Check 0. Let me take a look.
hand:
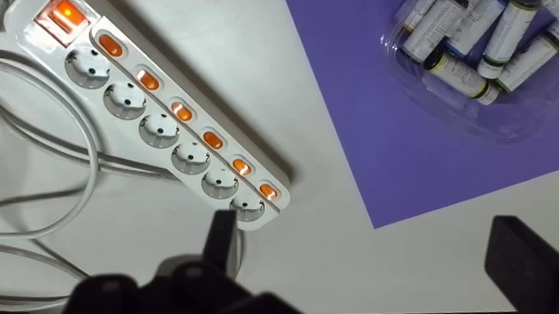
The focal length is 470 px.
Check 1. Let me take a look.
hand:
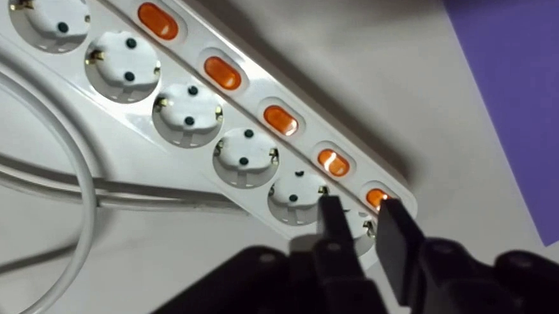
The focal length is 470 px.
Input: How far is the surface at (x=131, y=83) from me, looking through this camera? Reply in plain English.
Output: Looking through the camera, the surface at (x=131, y=83) is about 10.6 inches away.
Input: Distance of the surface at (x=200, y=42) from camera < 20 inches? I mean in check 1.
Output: yep
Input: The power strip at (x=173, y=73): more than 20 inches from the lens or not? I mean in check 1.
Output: nope
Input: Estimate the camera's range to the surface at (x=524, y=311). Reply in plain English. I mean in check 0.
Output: The photo places the surface at (x=524, y=311) at a depth of 5.4 inches.
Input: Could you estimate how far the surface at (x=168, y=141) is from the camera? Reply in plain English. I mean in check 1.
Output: The surface at (x=168, y=141) is at a depth of 10.6 inches.
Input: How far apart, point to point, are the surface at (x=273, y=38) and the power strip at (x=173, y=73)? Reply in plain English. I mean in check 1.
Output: Taking depth into account, the surface at (x=273, y=38) and the power strip at (x=173, y=73) are 2.6 inches apart.
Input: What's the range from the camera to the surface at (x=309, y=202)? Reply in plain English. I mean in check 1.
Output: From the lens, the surface at (x=309, y=202) is about 12.1 inches away.
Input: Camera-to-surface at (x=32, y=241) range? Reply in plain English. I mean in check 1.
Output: The surface at (x=32, y=241) appears at a camera distance of 13.2 inches.
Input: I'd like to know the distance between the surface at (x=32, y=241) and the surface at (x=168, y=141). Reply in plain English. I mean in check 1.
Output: The surface at (x=32, y=241) and the surface at (x=168, y=141) are 5.9 inches apart.
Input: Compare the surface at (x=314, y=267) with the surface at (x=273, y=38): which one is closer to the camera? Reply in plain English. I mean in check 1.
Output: Of the surface at (x=314, y=267) and the surface at (x=273, y=38), the lower depth value goes to the surface at (x=314, y=267).
